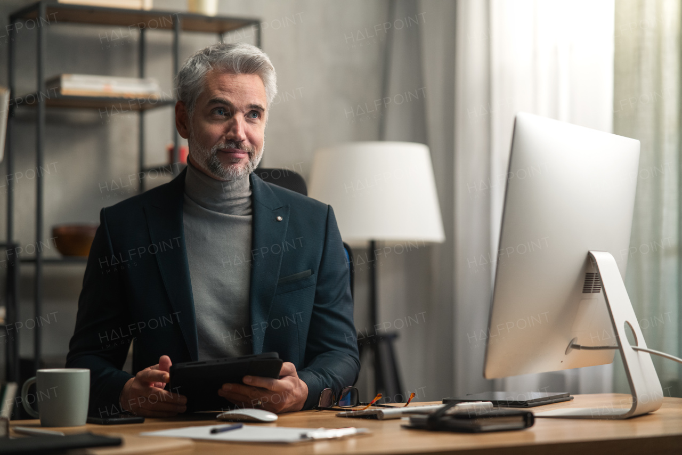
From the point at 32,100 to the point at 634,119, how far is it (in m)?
2.27

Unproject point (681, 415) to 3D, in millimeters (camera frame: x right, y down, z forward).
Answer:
(634, 350, 1293)

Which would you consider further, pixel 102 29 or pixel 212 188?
pixel 102 29

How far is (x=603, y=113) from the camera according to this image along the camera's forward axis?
2.42m

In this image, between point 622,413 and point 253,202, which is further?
point 253,202

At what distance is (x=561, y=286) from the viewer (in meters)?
1.25

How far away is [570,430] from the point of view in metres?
1.06

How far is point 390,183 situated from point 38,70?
1476 millimetres

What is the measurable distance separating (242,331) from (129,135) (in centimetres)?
186

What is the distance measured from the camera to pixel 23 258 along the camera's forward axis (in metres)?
2.80

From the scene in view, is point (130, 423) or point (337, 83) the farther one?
point (337, 83)

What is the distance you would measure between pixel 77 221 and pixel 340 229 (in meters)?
1.17

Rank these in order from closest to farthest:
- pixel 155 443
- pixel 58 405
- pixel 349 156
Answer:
pixel 155 443 → pixel 58 405 → pixel 349 156

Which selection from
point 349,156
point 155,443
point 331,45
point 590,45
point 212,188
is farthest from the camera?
point 331,45

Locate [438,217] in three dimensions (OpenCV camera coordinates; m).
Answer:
(0.42, -0.04, 3.00)

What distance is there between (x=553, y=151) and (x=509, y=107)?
1.75 metres

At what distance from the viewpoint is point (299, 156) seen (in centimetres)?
350

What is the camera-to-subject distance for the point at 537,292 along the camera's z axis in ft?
3.99

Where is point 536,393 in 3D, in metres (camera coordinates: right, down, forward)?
(0.42, 0.36, 1.49)

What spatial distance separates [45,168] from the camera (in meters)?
3.00

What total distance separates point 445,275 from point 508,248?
2137 mm

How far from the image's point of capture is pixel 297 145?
3494mm

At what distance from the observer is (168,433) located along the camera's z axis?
39.0 inches
